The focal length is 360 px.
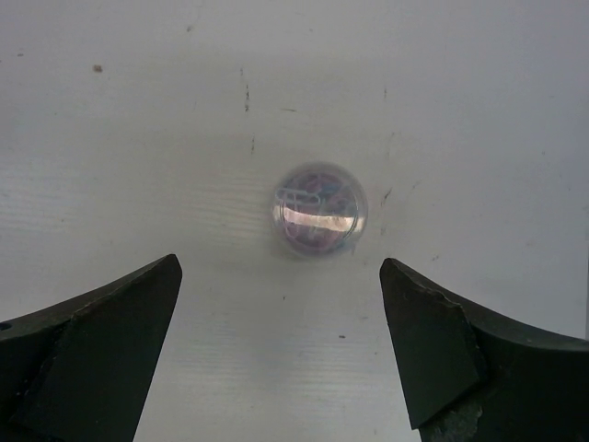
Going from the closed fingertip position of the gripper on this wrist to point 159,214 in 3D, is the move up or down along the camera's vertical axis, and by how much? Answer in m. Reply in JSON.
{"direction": "up", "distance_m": 0.026}

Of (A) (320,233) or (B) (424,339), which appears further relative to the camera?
(A) (320,233)

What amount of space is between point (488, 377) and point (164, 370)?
0.240 metres

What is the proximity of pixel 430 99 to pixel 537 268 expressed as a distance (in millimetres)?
156

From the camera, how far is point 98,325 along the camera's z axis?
8.9cm

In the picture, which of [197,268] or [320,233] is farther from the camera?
[197,268]

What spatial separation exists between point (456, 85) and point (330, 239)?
17.2 centimetres

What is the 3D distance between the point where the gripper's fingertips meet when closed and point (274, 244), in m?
0.118

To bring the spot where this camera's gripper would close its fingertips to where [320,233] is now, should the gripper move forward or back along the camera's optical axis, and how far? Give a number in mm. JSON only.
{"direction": "forward", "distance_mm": 69}

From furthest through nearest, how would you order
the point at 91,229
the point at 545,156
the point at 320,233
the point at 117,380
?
1. the point at 545,156
2. the point at 91,229
3. the point at 320,233
4. the point at 117,380

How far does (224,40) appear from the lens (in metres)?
0.272

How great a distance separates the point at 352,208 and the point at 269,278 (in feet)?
0.283

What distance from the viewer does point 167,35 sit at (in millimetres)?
269

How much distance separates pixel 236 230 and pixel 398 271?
0.158 m

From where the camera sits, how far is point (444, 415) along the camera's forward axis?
0.296 feet

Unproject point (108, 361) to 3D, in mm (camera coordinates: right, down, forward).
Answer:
(-49, 35, 93)

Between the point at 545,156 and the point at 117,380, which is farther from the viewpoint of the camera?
the point at 545,156

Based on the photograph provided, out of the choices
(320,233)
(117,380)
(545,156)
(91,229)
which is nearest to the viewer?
(117,380)

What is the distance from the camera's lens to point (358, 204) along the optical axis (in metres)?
0.218

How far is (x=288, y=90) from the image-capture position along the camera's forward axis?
0.896 ft

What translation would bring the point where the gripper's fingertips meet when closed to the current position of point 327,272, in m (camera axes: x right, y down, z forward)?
(0.030, 0.017, 0.119)

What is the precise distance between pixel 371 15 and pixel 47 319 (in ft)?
0.973

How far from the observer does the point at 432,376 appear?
98 millimetres

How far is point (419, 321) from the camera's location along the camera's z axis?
10.7cm

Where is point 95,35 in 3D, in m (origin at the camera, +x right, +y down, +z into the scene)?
(-0.149, -0.142, 0.265)

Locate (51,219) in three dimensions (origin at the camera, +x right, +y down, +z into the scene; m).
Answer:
(-0.176, -0.005, 0.257)

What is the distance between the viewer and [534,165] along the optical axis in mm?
284
